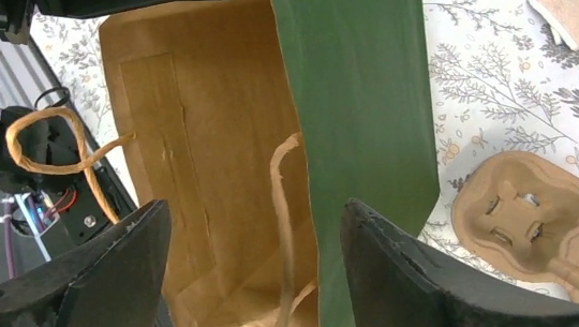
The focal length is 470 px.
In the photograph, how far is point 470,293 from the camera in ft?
0.242

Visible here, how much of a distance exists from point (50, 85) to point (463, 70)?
0.549m

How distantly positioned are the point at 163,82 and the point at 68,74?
45.0cm

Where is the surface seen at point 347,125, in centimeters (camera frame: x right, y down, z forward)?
(2.9, -1.9, 24.0)

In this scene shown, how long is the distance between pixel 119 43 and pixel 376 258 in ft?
0.647

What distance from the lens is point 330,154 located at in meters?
0.218

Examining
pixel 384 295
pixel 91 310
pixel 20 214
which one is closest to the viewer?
pixel 91 310

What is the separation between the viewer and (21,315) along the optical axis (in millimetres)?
56

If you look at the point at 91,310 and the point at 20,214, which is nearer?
the point at 91,310

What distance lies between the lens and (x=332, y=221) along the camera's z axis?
0.219 metres

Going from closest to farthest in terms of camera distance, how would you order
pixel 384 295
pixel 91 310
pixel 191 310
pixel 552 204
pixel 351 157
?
pixel 91 310
pixel 384 295
pixel 351 157
pixel 191 310
pixel 552 204

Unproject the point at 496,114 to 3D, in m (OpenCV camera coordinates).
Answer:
(0.217, -0.053, 0.501)

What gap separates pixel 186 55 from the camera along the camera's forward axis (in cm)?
28.0

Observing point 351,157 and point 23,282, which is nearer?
point 23,282

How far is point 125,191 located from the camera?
58.1cm

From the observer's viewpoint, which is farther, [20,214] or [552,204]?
[20,214]

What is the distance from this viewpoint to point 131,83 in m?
0.252

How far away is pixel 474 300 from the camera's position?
0.069m

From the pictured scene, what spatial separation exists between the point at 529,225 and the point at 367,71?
0.956ft

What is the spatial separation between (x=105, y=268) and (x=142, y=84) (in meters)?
0.189

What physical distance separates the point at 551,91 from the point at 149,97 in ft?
1.387

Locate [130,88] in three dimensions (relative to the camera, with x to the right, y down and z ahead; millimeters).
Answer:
(-89, -42, 251)

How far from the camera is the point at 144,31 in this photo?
0.832ft
